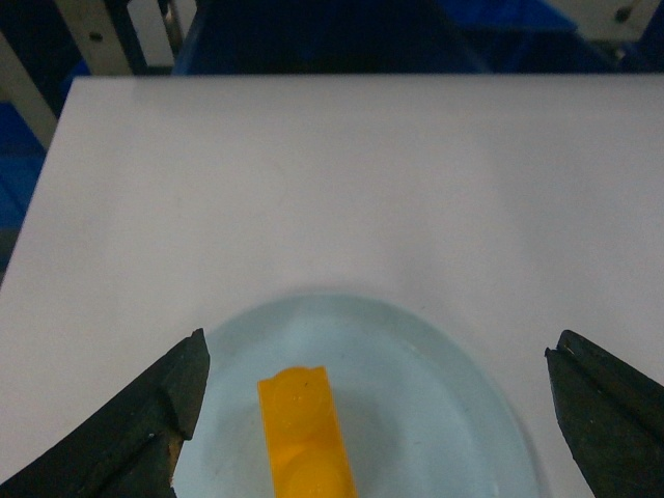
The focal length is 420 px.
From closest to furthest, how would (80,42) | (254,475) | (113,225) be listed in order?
1. (254,475)
2. (113,225)
3. (80,42)

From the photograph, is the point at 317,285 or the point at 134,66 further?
the point at 134,66

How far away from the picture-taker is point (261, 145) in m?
0.316

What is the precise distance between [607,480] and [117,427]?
0.091m

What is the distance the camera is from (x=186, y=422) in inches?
3.57

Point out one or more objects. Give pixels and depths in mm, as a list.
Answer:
- orange-yellow block (306,430): 155 mm
- pale blue plate (436,363): 222 mm

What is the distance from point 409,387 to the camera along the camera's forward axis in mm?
218

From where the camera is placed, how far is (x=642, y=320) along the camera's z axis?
0.256 m

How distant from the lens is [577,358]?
94 millimetres

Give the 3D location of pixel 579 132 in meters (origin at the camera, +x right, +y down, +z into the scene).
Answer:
(0.199, -0.109, 0.351)

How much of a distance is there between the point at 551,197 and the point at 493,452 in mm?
192

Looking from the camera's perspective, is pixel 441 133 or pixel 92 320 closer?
pixel 92 320

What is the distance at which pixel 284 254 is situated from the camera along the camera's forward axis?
0.263 m

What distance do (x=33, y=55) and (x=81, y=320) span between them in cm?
37.8

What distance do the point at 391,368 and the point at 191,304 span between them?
0.118 metres

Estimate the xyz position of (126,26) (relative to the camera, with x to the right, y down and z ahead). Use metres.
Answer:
(-0.238, -0.260, 0.460)

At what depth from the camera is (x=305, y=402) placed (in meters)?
0.157

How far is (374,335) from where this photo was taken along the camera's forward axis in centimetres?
23.1
